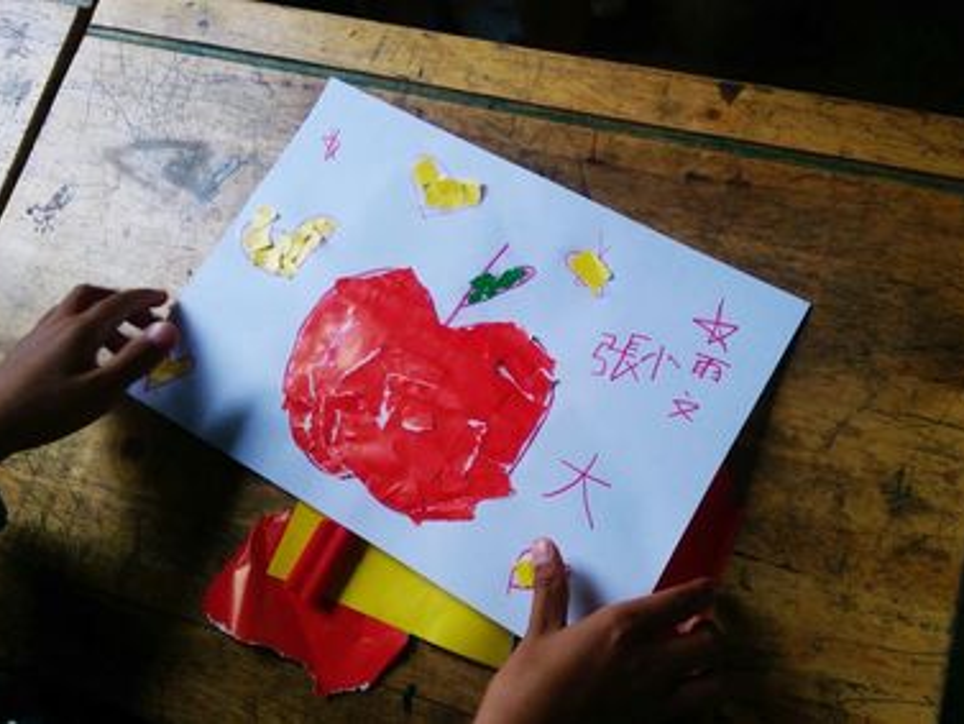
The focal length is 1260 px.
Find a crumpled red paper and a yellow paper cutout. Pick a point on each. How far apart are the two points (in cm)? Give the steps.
Crumpled red paper: pixel (297, 620), depth ~ 69.6 cm
Yellow paper cutout: pixel (400, 597), depth ~ 69.3 cm
Offset in the image plane ~ 5.8 cm
Depth offset = 69.6 - 69.3 = 0.3 cm
Total distance = sqrt(offset in the image plane**2 + depth offset**2) = sqrt(5.8**2 + 0.3**2) = 5.8 cm
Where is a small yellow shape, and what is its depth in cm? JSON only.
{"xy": [282, 244], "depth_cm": 76.2}
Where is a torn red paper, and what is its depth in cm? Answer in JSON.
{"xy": [412, 397], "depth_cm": 71.8}
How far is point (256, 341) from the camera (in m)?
0.748
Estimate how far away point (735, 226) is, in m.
0.724
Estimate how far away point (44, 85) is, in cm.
82.3
